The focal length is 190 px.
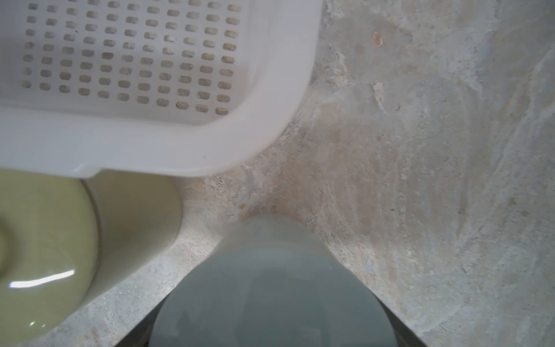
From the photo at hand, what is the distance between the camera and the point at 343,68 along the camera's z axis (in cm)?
16.0

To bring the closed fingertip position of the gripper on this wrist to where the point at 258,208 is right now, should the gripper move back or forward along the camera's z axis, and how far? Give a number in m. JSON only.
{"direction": "forward", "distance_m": 0.066}

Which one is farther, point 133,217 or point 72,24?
point 72,24

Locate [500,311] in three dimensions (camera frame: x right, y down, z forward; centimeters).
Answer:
(19.2, 10.0, 16.1)

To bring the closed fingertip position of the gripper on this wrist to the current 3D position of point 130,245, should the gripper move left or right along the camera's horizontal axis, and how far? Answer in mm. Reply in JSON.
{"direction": "left", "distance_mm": 74}

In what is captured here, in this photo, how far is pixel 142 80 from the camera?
16.0cm

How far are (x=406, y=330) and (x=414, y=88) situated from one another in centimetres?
16.8

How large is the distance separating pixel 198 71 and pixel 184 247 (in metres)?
0.14

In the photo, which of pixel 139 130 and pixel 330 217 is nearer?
pixel 139 130

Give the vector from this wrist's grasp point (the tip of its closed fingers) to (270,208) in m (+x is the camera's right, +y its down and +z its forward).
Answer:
(0.000, -0.030, 0.066)

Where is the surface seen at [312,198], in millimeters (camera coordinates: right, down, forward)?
(35, 12, 161)

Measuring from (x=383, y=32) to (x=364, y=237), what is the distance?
15.8 centimetres

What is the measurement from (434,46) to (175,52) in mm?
213

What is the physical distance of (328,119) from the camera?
160mm

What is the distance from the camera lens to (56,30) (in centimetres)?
16.1

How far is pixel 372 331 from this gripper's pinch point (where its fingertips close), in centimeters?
4.5

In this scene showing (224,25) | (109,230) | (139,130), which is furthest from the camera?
(224,25)

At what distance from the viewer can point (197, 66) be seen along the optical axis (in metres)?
0.16

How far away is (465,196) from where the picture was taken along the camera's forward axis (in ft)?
0.53

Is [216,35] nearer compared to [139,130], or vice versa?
[139,130]

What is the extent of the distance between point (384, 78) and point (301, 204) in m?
0.12

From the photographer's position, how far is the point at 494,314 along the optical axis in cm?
16.1

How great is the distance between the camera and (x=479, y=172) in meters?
0.16

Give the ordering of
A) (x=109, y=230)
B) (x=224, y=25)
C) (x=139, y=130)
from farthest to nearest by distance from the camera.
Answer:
(x=224, y=25)
(x=109, y=230)
(x=139, y=130)

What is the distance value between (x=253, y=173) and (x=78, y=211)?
0.349 ft

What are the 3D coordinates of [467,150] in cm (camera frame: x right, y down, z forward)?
(16.3, -2.4, 16.0)

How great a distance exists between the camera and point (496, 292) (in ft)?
0.53
